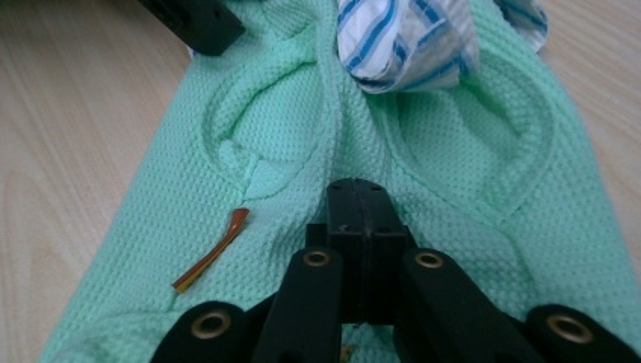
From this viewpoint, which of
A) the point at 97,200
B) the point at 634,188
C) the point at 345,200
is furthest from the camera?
the point at 97,200

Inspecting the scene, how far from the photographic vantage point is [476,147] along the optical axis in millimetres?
102

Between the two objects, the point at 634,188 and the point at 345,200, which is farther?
the point at 634,188

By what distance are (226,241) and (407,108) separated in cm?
7.3

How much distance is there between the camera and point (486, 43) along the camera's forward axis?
0.335 ft

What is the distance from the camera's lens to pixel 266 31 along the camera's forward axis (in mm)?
133

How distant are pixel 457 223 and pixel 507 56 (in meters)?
0.054

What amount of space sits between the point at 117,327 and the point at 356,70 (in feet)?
0.315

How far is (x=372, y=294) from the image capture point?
0.242 feet

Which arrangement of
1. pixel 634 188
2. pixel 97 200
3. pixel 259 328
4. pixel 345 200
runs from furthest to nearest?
1. pixel 97 200
2. pixel 634 188
3. pixel 345 200
4. pixel 259 328

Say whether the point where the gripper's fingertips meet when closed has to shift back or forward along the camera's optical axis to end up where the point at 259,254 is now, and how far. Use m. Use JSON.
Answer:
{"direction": "back", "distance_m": 0.024}

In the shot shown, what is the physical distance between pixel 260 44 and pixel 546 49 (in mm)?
120

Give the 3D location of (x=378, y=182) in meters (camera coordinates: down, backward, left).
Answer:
(0.000, -0.099, -0.018)

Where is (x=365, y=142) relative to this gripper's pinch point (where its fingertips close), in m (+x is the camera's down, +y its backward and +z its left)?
(-0.019, 0.009, -0.005)

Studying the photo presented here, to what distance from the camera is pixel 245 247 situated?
0.090m

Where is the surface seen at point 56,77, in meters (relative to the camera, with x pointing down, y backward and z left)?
(-0.053, -0.166, 0.134)

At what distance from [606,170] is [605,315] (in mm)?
61

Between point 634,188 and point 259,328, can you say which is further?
point 634,188

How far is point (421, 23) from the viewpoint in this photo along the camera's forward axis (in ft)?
0.276

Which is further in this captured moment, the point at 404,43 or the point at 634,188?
the point at 634,188

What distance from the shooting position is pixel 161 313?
8.6cm

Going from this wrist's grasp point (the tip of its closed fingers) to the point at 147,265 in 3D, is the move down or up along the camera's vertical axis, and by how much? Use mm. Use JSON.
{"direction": "down", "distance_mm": 17}

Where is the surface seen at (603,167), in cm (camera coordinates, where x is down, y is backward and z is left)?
(-0.5, -11.5, -10.0)

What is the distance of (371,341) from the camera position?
8.2 cm

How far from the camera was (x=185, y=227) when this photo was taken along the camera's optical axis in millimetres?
97

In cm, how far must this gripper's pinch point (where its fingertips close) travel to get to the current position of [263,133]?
3.7

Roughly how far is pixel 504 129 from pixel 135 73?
0.537 feet
